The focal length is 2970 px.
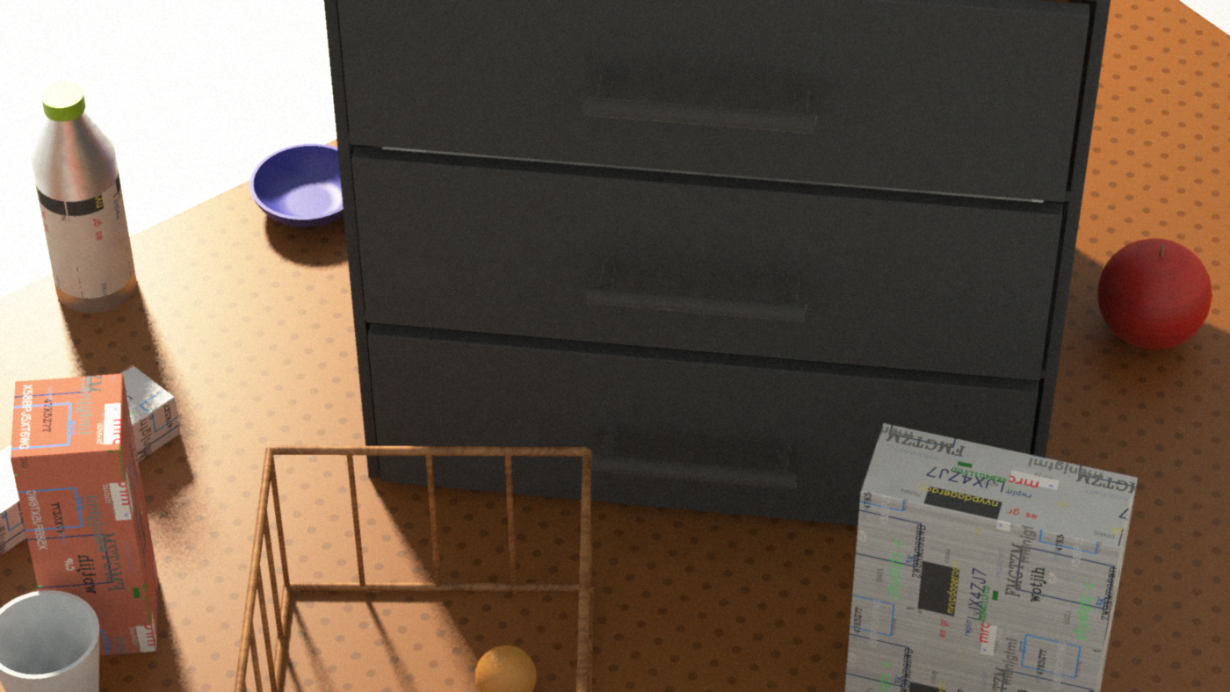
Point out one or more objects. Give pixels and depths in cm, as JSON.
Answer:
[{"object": "ball", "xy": [505, 671], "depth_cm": 190.5}, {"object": "box", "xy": [87, 503], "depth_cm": 185.9}]

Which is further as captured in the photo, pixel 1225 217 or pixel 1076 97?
pixel 1225 217

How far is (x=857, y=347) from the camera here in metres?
1.91

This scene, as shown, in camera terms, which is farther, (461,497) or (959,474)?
(461,497)

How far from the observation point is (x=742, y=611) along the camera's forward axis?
1.99 m

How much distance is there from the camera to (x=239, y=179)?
360.4cm

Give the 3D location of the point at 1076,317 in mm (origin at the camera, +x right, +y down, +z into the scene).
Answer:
(340, -21, 2186)

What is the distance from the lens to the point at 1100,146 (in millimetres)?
2321

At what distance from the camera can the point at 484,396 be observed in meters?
1.99

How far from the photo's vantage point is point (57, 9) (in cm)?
384.0

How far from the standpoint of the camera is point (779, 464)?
1.97 metres

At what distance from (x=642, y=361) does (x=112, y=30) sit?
6.637 feet

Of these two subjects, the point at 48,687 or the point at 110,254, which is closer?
the point at 48,687

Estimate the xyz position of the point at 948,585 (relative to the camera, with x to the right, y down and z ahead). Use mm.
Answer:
(204, 147, 1820)

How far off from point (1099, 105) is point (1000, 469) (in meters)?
0.64

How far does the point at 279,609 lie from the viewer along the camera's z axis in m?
1.95

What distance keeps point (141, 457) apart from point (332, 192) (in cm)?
30.0

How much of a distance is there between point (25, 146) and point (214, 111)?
0.24 metres
